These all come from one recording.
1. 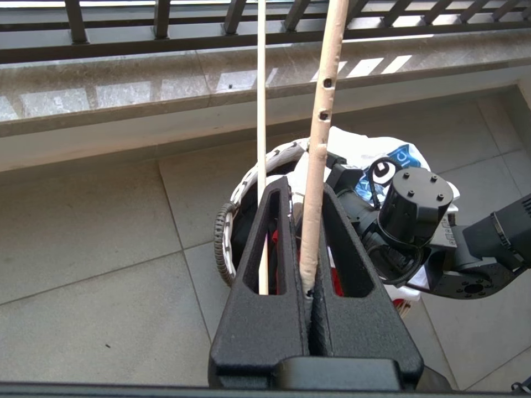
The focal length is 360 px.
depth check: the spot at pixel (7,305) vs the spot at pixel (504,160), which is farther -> spot at pixel (504,160)
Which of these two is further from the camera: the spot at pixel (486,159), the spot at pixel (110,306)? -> spot at pixel (486,159)
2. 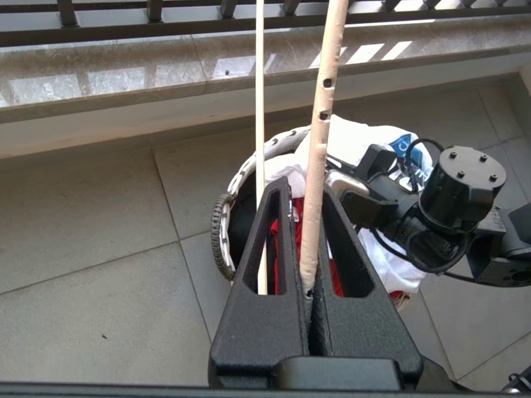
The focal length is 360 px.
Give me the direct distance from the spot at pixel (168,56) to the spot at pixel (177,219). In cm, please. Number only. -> 37.5
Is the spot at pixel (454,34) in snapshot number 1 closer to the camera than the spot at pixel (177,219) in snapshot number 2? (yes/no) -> no
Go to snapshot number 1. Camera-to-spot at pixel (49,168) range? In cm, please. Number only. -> 76.1
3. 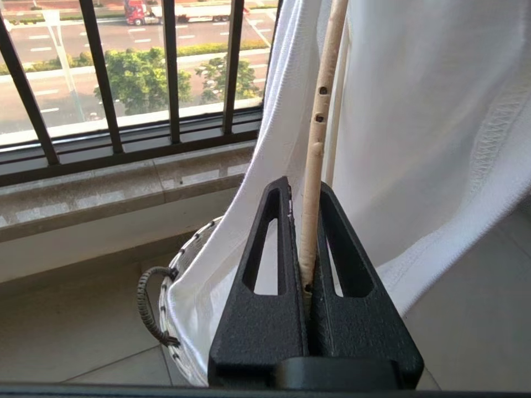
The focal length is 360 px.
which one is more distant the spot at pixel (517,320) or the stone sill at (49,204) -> spot at pixel (517,320)
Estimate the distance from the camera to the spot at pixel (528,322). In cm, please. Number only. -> 108.4
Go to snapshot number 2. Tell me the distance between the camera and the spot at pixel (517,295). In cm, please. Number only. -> 118.6
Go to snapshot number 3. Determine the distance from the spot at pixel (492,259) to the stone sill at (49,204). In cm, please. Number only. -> 133.8
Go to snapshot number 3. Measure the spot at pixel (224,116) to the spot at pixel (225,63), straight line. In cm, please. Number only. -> 12.1
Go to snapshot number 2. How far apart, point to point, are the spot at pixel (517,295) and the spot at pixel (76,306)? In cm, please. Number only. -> 132.1
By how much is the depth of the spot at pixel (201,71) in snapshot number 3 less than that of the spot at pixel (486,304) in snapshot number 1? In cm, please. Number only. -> 32.7
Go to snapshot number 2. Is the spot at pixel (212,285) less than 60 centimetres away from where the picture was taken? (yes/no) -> no
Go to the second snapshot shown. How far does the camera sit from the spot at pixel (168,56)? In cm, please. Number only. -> 66.4
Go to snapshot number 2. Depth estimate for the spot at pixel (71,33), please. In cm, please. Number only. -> 56.9
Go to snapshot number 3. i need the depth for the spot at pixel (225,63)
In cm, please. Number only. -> 82.0
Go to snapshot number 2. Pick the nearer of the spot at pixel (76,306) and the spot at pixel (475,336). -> spot at pixel (76,306)
